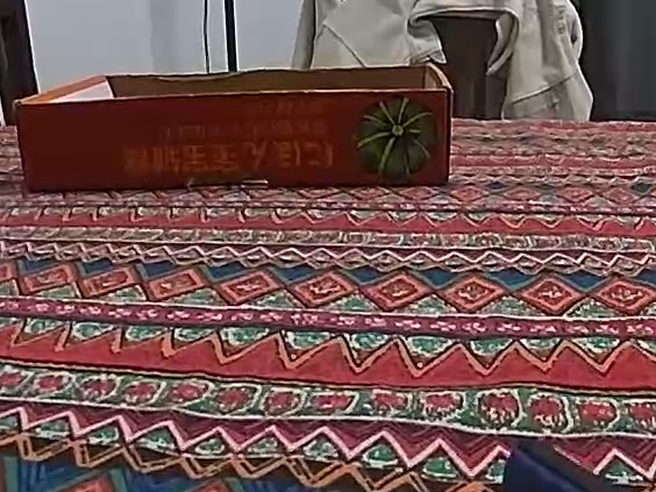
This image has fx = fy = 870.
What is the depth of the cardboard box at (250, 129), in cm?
64.6
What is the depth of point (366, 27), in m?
1.516
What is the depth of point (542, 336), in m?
0.328
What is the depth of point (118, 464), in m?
0.253
